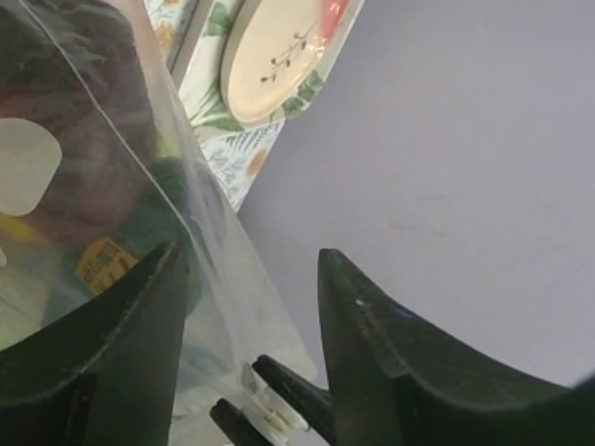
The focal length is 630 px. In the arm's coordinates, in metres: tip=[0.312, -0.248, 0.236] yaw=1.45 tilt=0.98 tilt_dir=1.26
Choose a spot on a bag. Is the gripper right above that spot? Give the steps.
Bag: at (13, 158)
Going straight down, the gripper lands at: (64, 137)
Gap right in the image ≈ -0.010 m
Gap up in the image ≈ -0.006 m
Image right, in the arm's axes = (cos(yaw), sin(yaw)) = (cos(1.45), sin(1.45)) = (0.121, 0.993)
Image up, in the arm's axes = (-sin(yaw), cos(yaw)) = (-0.993, 0.121)
Move = gap right · image right + gap up · image up = -0.010 · (0.121, 0.993) + (-0.006) · (-0.993, 0.121) = (0.005, -0.011) m
Goal = tip + move = (0.312, -0.248) + (0.005, -0.011) = (0.317, -0.259) m
Distance to move = √(0.005² + (-0.011)²) = 0.012 m
Lined up (within 0.02 m)? 0.012 < 0.02, so yes
